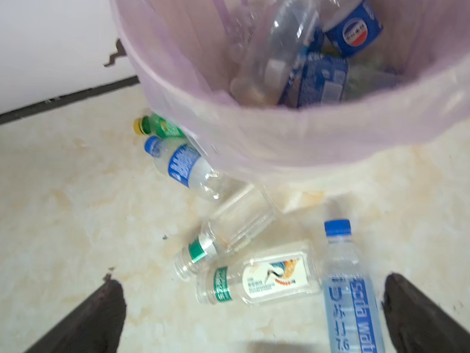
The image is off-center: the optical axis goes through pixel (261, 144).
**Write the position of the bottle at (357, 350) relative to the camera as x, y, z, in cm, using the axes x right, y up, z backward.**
11.0, -20.8, -27.8

